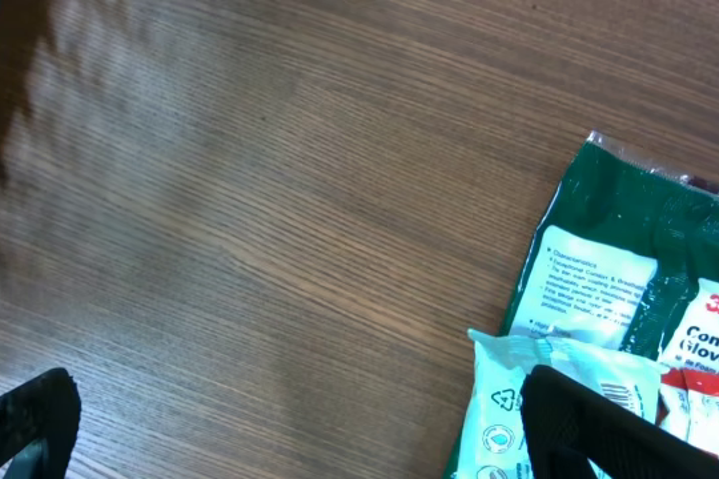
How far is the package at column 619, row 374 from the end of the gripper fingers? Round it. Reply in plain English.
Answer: The package at column 619, row 374 lies roughly 17 cm from the fingertips.
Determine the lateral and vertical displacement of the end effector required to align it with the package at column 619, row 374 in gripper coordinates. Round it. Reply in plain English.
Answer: In the gripper's own frame, pointing the fingers straight at the package at column 619, row 374 calls for a shift of 14 cm to the right and 6 cm down.
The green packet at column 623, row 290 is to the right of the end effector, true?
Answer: Yes.
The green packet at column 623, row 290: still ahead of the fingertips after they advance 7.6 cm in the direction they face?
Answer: Yes.
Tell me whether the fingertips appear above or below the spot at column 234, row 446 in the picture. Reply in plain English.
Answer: The fingertips appear above the spot at column 234, row 446 in the picture.
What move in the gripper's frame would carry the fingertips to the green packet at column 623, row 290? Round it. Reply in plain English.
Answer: Measured from the fingertips in the gripper's own frame, the green packet at column 623, row 290 lies 15 cm to the right, 4 cm down and 10 cm forward.
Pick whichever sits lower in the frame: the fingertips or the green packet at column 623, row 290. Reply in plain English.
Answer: In the frame, the fingertips appear lower than the green packet at column 623, row 290.
